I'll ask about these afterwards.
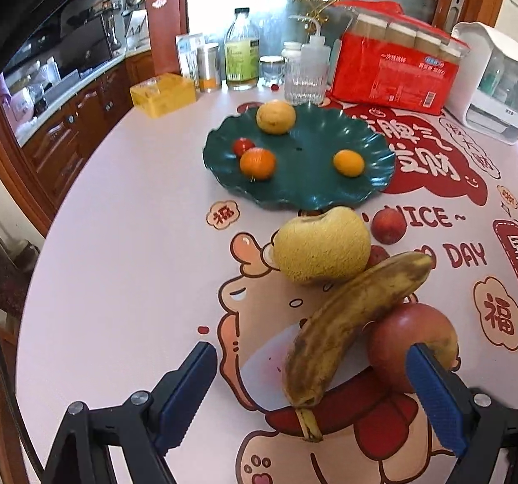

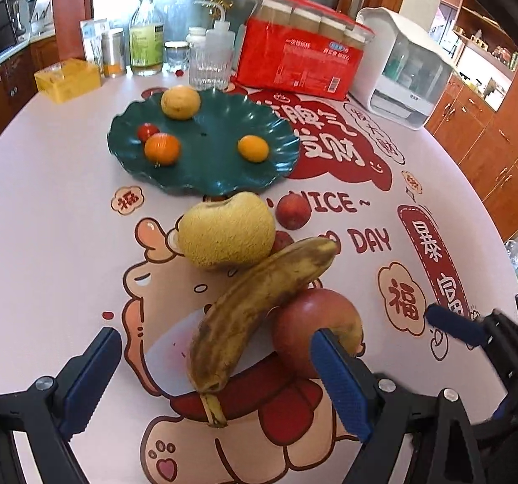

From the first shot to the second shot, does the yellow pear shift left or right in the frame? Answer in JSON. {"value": "left"}
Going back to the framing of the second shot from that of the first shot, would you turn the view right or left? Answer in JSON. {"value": "right"}
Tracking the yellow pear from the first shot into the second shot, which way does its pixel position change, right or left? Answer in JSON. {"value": "left"}
